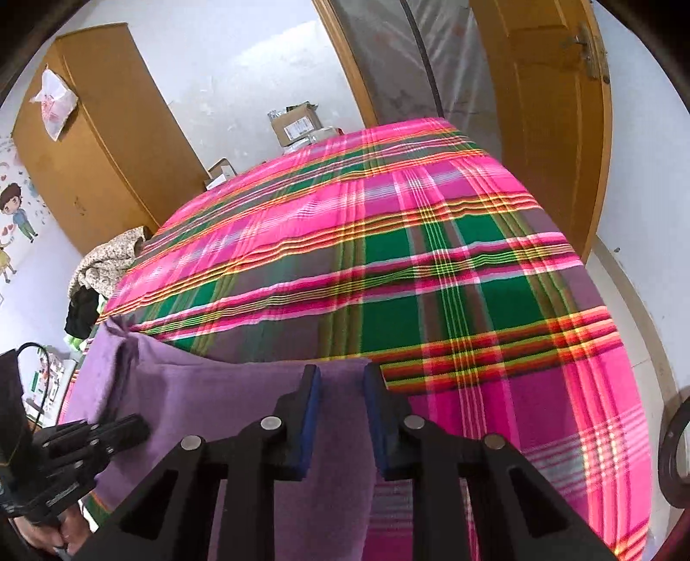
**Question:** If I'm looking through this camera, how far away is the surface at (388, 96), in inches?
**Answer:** The camera is 46.2 in from the surface at (388, 96).

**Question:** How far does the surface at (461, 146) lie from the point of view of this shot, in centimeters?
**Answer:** The camera is 31.2 cm from the surface at (461, 146).

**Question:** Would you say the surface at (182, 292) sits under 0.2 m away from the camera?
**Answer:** no

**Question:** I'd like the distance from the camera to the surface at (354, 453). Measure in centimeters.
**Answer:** 10.6 cm.

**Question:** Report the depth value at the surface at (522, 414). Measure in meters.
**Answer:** That's 0.102 m.

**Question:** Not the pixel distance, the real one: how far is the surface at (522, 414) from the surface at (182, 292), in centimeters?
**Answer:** About 36.2 cm.

